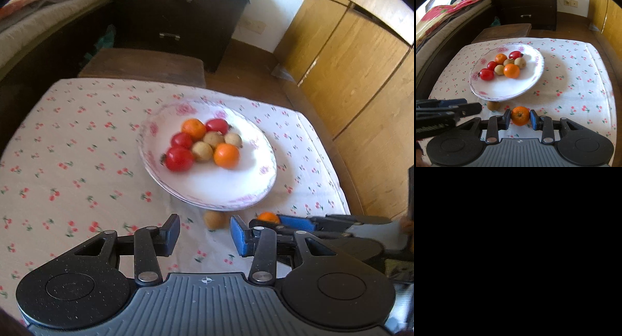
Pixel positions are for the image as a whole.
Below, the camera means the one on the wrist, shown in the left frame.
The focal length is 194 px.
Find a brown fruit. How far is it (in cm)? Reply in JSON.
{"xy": [214, 219], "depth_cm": 20.1}
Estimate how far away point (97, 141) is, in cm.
22.9
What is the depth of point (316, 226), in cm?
17.8
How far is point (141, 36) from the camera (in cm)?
66.3
